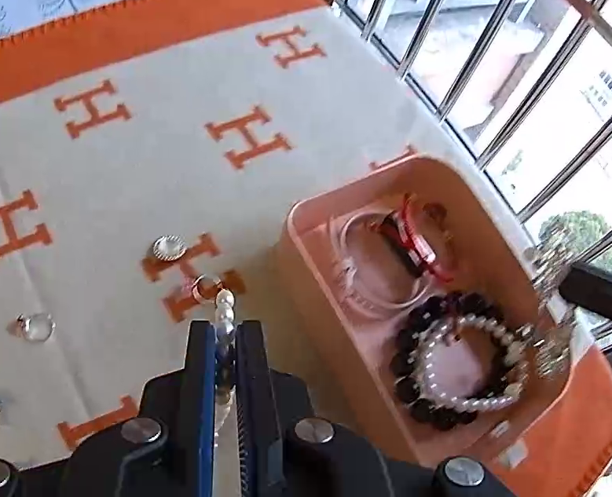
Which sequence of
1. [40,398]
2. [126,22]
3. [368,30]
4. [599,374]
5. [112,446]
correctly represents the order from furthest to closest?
[368,30] → [126,22] → [599,374] → [40,398] → [112,446]

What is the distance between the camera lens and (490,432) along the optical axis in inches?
10.34

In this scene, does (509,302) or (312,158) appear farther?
(312,158)

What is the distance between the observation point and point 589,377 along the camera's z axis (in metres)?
0.319

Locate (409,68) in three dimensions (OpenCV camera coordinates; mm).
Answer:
(206, -333, 859)

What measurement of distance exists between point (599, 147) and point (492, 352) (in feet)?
1.481

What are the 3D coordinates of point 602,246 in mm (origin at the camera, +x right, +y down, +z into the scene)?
(453, 5, 632)

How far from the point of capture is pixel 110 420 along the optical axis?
0.233m

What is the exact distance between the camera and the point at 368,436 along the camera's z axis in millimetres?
260

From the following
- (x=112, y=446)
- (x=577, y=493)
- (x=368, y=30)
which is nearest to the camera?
(x=112, y=446)

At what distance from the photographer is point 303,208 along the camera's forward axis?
270 mm

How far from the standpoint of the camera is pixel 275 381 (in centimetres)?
10.0

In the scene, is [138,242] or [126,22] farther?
[126,22]

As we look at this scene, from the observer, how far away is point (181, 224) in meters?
0.293

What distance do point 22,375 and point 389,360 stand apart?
0.212 metres

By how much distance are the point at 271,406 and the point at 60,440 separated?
0.627 ft

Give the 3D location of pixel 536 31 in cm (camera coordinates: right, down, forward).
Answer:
(102.8, -88.5, 175.4)

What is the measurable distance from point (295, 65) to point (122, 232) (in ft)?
0.656

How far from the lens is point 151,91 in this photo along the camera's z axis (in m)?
0.332

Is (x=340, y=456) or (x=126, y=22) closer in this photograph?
(x=340, y=456)

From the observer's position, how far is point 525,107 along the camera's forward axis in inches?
26.18

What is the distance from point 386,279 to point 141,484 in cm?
25.0

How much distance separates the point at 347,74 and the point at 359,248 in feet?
0.531
